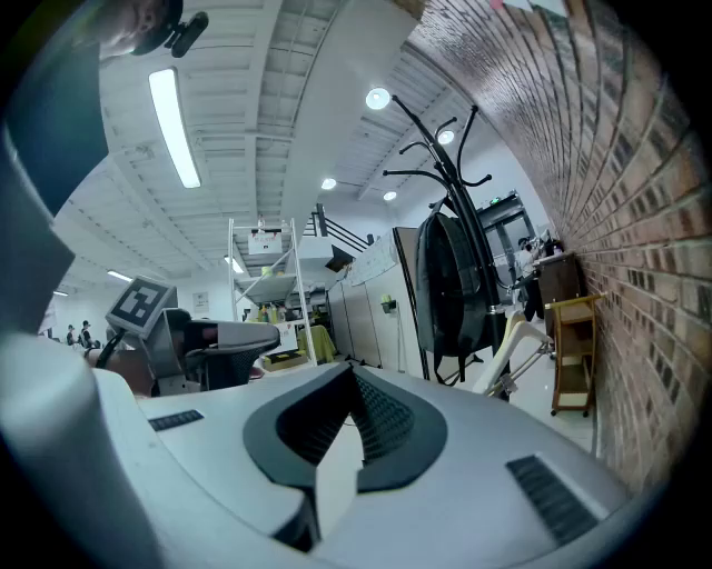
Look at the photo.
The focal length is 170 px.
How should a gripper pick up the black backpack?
Grip it by its top loop or a strap and lift it gently off the hook so the stand doesn't tip.
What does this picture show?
A fisheye view of an indoor workspace with a black backpack hanging on a coat stand, a white shelving rack, partitions, bright ceiling lights and parts of a gripper in the foreground.
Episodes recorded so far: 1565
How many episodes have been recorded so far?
So far, 1565 episodes have been recorded.
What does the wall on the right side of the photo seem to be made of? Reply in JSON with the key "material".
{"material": "brick"}
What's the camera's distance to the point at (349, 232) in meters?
4.872 m
